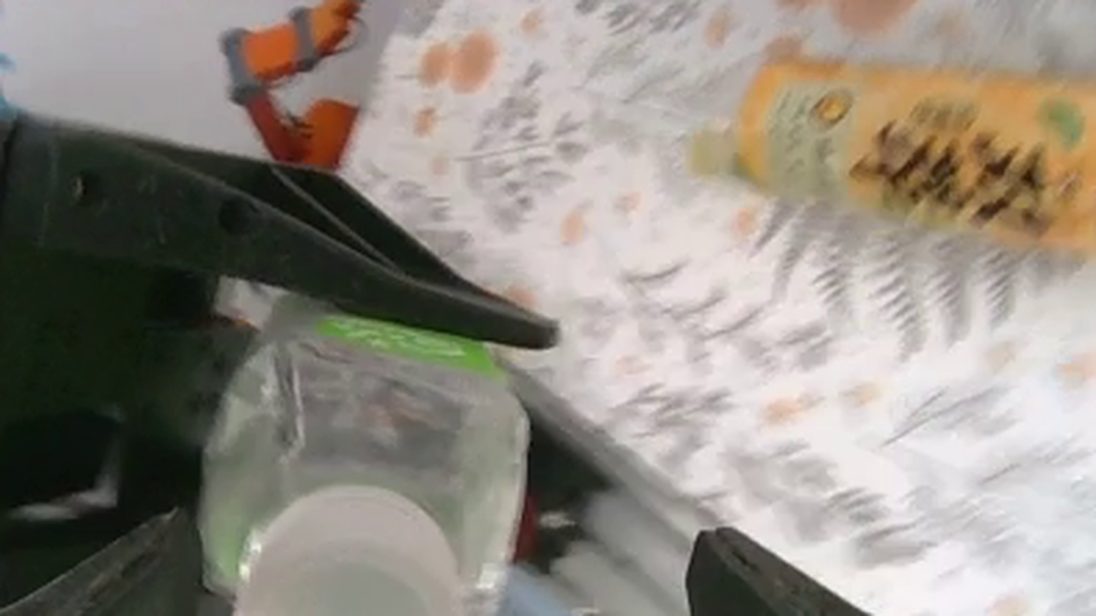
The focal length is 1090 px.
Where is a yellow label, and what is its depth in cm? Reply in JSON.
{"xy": [1008, 156], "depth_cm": 37.8}
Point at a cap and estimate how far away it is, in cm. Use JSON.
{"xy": [348, 609], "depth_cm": 14.8}
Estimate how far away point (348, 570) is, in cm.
14.7
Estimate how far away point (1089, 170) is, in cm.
35.8
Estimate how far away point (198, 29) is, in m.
0.769
